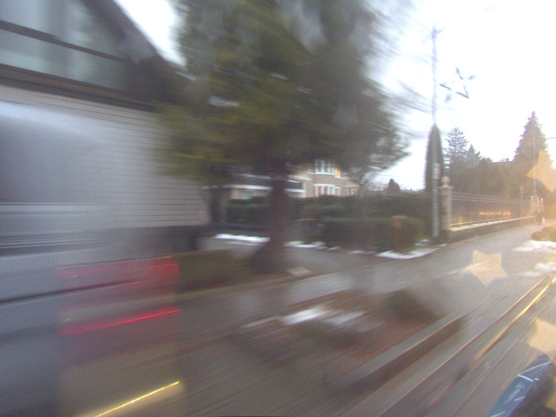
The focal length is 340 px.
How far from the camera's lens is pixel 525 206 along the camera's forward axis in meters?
31.7

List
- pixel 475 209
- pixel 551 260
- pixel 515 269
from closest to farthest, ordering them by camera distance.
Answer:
pixel 515 269 → pixel 551 260 → pixel 475 209

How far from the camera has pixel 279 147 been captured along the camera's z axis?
16.7ft

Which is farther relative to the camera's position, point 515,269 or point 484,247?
point 484,247

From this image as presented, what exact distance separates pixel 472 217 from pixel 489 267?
9290 mm

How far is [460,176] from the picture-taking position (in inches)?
2120

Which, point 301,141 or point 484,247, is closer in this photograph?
point 301,141

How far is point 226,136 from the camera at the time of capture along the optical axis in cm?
539

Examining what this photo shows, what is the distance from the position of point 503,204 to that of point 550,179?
33.6 metres

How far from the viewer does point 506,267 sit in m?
8.88

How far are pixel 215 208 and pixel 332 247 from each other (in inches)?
384

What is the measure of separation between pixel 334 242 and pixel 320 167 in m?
4.24

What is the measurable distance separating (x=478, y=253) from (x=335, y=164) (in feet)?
24.7

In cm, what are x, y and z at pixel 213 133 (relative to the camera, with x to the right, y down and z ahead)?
(-103, -114, 537)

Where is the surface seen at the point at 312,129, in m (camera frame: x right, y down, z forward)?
(0.58, -1.28, 5.88)

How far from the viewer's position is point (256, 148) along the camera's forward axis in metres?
5.33

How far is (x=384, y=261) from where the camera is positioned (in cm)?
947

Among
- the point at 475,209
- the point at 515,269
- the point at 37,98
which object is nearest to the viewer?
the point at 37,98

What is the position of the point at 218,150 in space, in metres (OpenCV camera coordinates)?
(-0.94, -0.87, 5.38)

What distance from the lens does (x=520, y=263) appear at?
952cm

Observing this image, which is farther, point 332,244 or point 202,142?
point 332,244

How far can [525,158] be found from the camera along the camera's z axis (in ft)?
184

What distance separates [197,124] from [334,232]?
7842 millimetres
